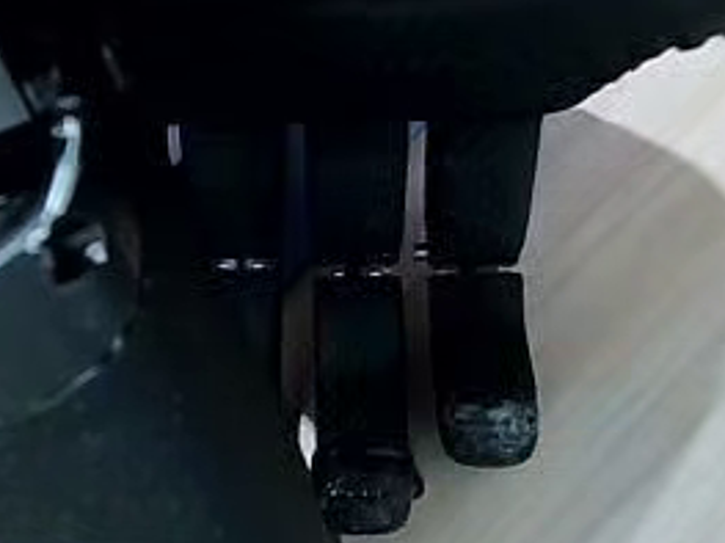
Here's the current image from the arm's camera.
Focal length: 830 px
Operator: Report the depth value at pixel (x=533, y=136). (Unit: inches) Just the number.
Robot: 5.0
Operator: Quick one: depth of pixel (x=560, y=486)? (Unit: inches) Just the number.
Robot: 5.3
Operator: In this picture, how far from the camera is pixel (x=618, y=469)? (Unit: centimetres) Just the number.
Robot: 13.2
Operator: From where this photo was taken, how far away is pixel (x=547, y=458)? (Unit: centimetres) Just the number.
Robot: 13.8
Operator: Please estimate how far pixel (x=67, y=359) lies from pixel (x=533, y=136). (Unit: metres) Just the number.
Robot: 0.087
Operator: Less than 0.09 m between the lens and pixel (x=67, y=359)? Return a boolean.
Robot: true
